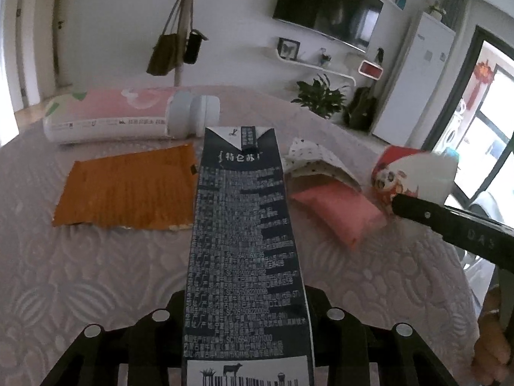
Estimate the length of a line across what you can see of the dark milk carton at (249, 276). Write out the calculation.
True size: about 4.6 cm
Edges: (187, 278), (301, 276)
Apparent size = sqrt((301 - 187)^2 + (278 - 276)^2) = 114 px
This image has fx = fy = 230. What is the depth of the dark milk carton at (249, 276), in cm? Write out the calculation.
Distance from the camera = focal length * true size / apparent size = 230 * 4.6 / 114 = 9.3 cm
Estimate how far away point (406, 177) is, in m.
0.17
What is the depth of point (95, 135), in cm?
16.2
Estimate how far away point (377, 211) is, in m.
0.16
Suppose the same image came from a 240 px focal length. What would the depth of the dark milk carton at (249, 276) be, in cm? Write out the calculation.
Distance from the camera = focal length * true size / apparent size = 240 * 4.6 / 114 = 9.7 cm
